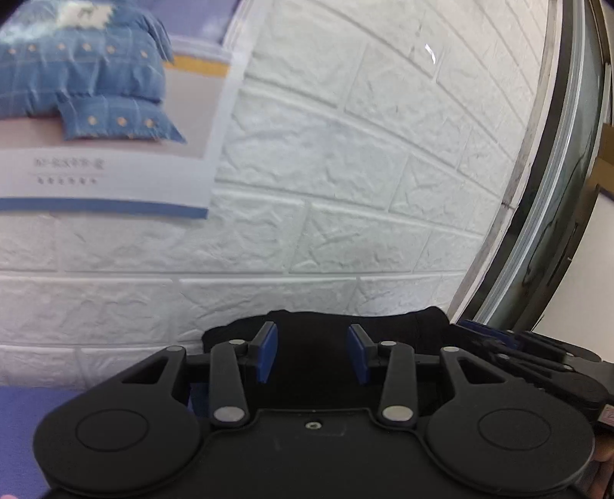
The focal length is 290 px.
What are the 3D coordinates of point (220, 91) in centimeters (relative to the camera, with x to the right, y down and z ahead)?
(-5.9, -10.8, 15.0)

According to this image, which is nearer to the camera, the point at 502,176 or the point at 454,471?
the point at 454,471

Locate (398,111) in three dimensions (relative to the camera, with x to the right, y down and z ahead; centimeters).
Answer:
(7.7, -13.8, 22.8)

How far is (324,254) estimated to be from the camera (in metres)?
0.27

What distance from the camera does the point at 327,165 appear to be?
223 millimetres

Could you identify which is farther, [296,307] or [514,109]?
[514,109]

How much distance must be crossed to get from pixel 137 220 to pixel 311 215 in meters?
0.14

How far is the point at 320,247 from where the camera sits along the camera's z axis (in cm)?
26.5

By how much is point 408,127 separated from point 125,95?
0.24m

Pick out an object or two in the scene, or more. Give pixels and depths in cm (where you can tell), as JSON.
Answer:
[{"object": "black pants", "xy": [311, 346]}, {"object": "bedding poster", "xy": [104, 115], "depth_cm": 11.9}, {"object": "white brick wall", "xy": [345, 173], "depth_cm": 23.6}]

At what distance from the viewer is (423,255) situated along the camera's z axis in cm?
37.0

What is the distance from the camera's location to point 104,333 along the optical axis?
0.19 metres

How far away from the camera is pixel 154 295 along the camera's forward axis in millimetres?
199

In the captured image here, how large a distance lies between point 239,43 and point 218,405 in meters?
0.19

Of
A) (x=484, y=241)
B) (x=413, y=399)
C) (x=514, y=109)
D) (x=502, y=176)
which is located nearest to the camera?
(x=413, y=399)

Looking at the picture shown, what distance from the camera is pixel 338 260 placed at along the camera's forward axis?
11.26 inches

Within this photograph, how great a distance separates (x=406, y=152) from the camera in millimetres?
259

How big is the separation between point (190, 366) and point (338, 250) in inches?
8.16
